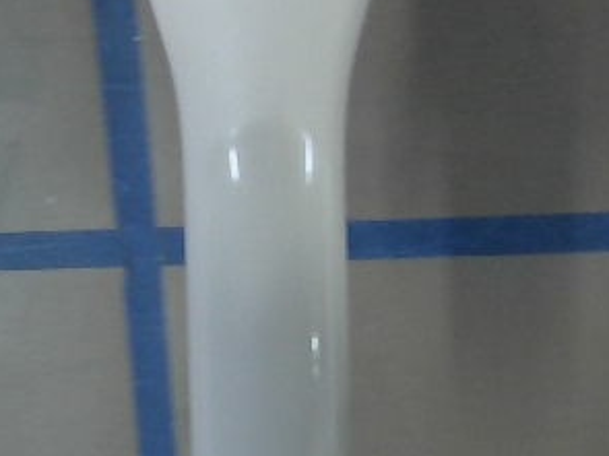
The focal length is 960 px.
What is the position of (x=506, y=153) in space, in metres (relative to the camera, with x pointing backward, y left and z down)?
(-0.225, -0.046, -0.017)

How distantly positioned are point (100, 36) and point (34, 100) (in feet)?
0.072

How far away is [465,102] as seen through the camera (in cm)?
22.0

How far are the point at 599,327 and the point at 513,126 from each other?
5.6 cm

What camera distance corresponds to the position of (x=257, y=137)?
124 millimetres

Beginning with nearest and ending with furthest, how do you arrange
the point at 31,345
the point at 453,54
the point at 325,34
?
the point at 325,34 → the point at 453,54 → the point at 31,345

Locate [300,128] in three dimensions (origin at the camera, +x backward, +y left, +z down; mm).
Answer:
(-125, 1, -13)

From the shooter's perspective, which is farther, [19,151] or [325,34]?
[19,151]

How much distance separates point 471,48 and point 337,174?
0.315 ft

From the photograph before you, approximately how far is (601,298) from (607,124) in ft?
0.141

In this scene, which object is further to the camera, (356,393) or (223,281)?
(356,393)

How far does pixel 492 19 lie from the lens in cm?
21.3

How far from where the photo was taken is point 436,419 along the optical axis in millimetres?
249

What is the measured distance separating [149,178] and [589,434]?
12.8cm

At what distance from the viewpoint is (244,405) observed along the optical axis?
0.129m

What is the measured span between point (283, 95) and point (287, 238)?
0.019 meters

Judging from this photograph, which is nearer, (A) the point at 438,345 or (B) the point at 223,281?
(B) the point at 223,281

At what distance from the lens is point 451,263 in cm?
23.4

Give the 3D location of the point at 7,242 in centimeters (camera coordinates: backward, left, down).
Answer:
(-22.6, 7.2, 0.4)

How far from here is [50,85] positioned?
213mm

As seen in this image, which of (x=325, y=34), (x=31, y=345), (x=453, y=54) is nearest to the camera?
(x=325, y=34)

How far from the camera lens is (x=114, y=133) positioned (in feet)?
0.715

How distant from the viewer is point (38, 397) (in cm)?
24.2
